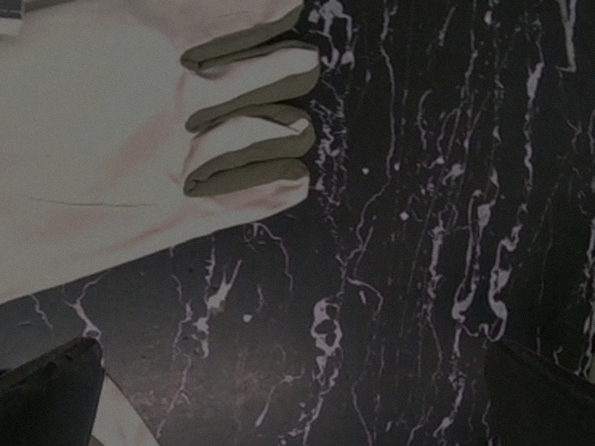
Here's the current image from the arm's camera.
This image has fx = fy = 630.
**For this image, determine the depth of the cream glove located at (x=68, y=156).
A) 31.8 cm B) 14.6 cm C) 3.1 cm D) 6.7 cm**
A

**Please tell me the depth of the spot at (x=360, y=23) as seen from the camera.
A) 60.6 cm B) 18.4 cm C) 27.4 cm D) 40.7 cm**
D

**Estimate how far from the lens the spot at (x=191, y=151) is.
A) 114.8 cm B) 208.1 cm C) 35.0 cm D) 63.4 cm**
C

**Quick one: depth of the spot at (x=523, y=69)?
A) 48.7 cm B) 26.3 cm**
A

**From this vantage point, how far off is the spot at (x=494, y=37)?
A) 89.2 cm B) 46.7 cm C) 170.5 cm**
B

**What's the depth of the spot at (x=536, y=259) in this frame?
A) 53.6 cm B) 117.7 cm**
A

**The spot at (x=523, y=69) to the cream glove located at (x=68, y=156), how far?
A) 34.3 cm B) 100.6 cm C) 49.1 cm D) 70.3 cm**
A

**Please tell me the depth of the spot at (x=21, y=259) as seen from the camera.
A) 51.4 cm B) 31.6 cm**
B

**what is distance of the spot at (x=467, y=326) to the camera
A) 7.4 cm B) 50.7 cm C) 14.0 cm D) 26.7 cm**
B

